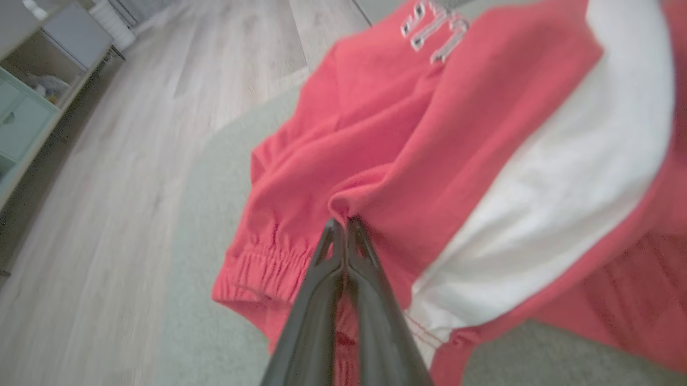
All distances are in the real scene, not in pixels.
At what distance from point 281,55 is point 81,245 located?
1.121 metres

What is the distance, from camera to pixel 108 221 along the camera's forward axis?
97.4cm

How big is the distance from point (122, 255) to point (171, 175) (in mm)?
325

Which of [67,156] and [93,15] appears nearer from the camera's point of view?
[67,156]

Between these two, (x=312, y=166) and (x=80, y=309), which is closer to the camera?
(x=312, y=166)

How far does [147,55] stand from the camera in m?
1.904

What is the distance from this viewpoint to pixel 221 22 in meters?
1.697

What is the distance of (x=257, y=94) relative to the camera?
1066 millimetres

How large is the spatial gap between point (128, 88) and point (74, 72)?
436 mm

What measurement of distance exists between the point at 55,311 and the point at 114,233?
307mm

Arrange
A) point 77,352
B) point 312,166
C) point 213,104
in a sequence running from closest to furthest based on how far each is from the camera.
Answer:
point 312,166, point 77,352, point 213,104

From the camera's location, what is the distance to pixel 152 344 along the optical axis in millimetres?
641

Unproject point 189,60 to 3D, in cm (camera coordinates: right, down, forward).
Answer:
(-92.0, -87.3, 153.2)

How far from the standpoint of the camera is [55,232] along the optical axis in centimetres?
107.1

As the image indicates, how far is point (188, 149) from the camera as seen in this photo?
3.381ft

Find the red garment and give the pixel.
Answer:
(430,134)

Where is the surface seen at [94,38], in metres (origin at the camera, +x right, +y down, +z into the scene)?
(-1.825, -1.226, 1.798)

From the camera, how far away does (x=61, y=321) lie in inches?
31.10
